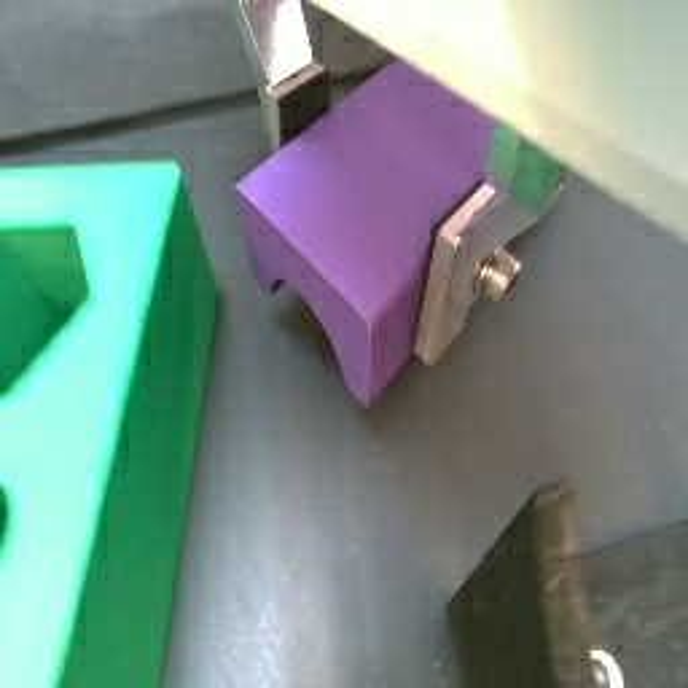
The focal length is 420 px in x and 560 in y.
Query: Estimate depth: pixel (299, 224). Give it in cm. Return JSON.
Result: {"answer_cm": 12.8}
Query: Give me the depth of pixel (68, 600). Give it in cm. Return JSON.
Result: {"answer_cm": 8.4}
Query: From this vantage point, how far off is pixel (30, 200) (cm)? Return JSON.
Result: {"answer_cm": 13.6}
